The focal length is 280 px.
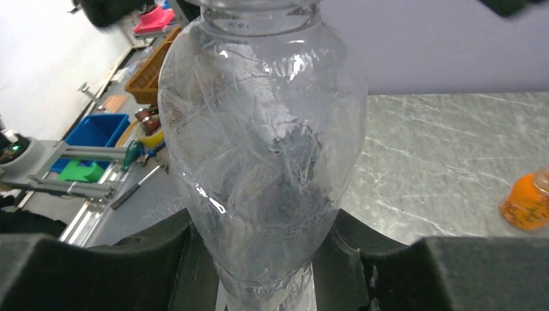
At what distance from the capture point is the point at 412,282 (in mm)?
39

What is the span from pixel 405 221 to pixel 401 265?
0.52 metres

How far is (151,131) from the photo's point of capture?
30.37 inches

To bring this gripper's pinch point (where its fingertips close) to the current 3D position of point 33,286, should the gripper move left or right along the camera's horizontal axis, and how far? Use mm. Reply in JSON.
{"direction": "left", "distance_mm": 25}

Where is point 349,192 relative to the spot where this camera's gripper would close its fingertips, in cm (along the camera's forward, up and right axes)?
(42.2, -5.8, 14.7)

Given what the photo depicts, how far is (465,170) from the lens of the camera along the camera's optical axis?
0.54 m

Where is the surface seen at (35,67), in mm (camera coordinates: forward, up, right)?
(2047, 636, -1800)

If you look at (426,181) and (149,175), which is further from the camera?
(149,175)

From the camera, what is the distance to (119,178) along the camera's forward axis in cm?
73.2

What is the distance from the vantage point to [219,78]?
0.279 ft

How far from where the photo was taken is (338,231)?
0.08 m

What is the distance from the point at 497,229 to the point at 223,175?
1.814 ft

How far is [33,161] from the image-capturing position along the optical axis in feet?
2.56

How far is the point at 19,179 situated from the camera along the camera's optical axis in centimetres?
76.9

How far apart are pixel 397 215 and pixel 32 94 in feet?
8.46

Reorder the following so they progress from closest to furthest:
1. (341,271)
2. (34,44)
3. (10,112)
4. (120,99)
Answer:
1. (341,271)
2. (10,112)
3. (34,44)
4. (120,99)

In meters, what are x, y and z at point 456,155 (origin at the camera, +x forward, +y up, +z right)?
(0.567, -0.003, 0.359)

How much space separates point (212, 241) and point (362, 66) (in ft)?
2.27

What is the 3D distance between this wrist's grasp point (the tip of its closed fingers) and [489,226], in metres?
0.49

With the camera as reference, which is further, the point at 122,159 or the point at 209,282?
the point at 122,159

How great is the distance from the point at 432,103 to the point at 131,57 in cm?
311.1

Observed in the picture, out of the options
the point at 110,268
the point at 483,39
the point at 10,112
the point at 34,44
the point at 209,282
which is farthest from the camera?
the point at 34,44

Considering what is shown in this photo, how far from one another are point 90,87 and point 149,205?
2447mm

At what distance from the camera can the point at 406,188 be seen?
549mm

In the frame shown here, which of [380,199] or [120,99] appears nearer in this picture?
[380,199]

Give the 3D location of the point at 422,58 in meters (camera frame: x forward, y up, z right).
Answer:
(0.642, 0.220, 0.329)

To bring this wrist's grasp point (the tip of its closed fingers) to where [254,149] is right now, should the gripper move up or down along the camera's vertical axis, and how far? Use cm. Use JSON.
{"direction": "up", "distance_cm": 2.0}
